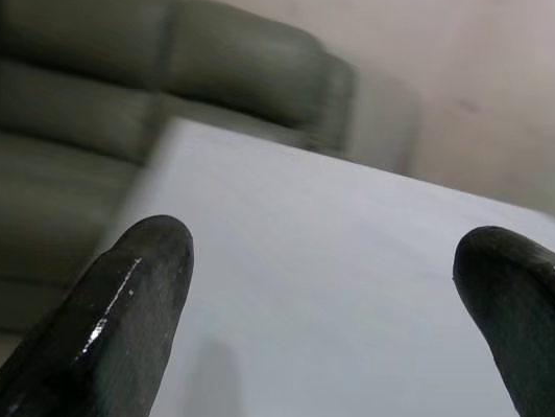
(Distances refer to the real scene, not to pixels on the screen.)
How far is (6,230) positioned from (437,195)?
81.8 centimetres

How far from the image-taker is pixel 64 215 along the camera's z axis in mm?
879

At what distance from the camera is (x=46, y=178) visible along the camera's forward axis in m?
0.963

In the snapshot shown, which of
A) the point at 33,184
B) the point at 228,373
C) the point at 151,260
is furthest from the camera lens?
the point at 33,184

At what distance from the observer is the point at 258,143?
708mm

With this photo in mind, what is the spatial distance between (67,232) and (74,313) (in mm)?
900

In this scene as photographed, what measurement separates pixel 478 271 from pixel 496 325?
1.2 cm

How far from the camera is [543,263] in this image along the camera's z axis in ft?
0.239

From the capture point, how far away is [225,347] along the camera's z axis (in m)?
0.239

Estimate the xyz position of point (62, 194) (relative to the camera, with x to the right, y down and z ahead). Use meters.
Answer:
(-0.448, -0.029, 0.907)

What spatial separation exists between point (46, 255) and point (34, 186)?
14.8 cm

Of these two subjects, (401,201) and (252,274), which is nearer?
(252,274)

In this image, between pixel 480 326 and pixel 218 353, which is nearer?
pixel 480 326

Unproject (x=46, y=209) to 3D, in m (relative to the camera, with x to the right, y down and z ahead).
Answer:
(-0.463, 0.002, 0.875)

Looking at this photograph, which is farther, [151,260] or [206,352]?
[206,352]

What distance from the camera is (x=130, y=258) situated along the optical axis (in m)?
0.076

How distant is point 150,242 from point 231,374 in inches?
6.25

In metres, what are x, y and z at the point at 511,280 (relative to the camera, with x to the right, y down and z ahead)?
(0.044, 0.014, 0.078)

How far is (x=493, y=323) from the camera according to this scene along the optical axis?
8.5 centimetres

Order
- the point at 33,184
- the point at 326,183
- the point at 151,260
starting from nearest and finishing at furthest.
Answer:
the point at 151,260, the point at 326,183, the point at 33,184

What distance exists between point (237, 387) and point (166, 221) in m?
0.145

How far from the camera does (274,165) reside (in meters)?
0.631

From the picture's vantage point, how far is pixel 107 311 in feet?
0.211
